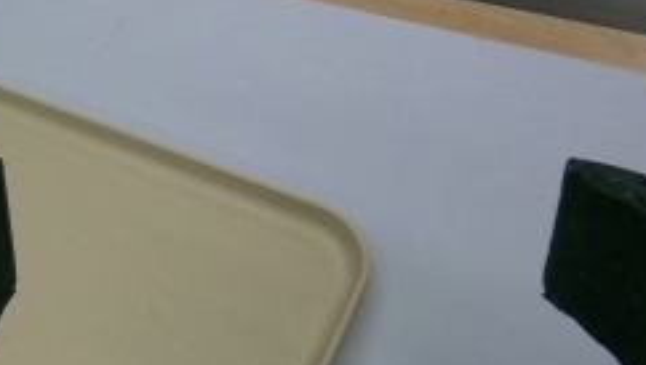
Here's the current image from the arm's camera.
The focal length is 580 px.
> How do the tray seen at 196,265 and the spot at pixel 559,171 compare, which is closer to the camera?
Looking at the tray seen at 196,265 and the spot at pixel 559,171, what sits nearer the lens is the tray seen at 196,265.
> How far do you reckon the spot at pixel 121,305 is from the spot at pixel 516,355 (inches)? Roughly is fine.
The spot at pixel 121,305 and the spot at pixel 516,355 sit about 6in from each other.
> What depth would a depth sensor at the camera report for the spot at pixel 121,305 (inches)? Roughly is fine.
The spot at pixel 121,305 appears at a camera distance of 10in.
> How far is the spot at pixel 516,355 from where the picture was taken (inches)? Roughly is fine.
The spot at pixel 516,355 sits 10in from the camera.
> Depth of the spot at pixel 17,294 from the viewer (inches)? Roughly is fine.
From where the picture was taken, the spot at pixel 17,294 is about 9in away.
> i need the depth for the spot at pixel 417,145
(Unit: inches) Roughly is fine.
The camera is separated from the spot at pixel 417,145 by 13in.
> How far are the tray seen at 196,265 and the spot at pixel 559,171 from each other (inches)? Roughly is fine.
The tray seen at 196,265 and the spot at pixel 559,171 are 8in apart.
